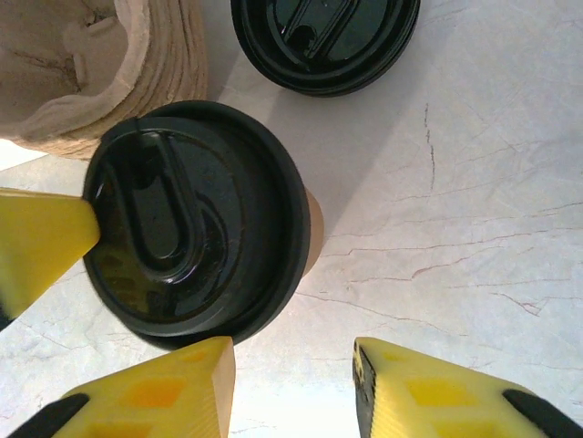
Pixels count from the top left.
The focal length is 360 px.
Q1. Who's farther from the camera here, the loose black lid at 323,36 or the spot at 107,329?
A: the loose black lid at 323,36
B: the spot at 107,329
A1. B: the spot at 107,329

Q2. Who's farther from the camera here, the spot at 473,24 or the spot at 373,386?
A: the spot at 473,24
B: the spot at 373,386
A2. A: the spot at 473,24

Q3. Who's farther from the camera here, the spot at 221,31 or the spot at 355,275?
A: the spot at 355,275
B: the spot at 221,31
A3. B: the spot at 221,31

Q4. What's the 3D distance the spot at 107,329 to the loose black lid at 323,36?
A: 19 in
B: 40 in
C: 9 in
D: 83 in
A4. C: 9 in

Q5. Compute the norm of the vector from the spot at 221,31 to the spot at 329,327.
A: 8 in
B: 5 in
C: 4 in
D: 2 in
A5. A: 8 in

